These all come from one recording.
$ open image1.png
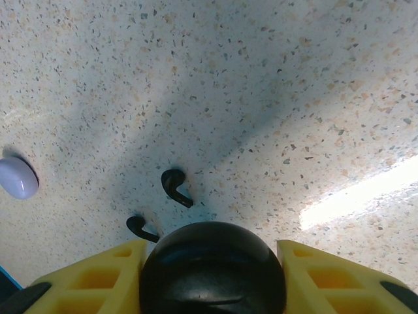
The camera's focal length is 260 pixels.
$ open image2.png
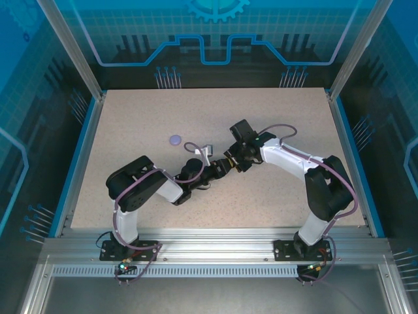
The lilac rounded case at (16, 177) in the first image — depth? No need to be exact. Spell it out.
Ten inches
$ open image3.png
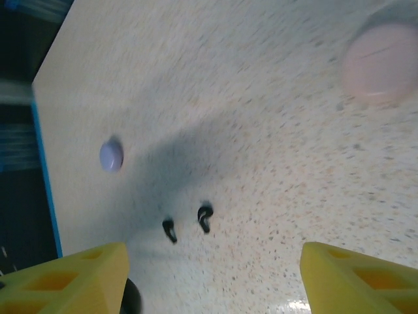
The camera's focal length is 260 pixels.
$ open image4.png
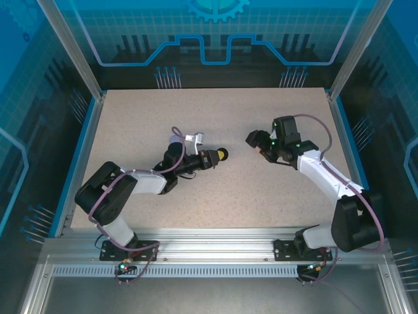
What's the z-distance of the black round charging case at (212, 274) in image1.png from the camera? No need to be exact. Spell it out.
Three inches
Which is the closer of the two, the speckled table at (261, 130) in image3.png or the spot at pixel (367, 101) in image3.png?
The spot at pixel (367, 101) in image3.png
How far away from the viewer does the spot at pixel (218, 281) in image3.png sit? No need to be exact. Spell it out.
Eleven inches
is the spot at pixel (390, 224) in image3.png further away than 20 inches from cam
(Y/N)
N
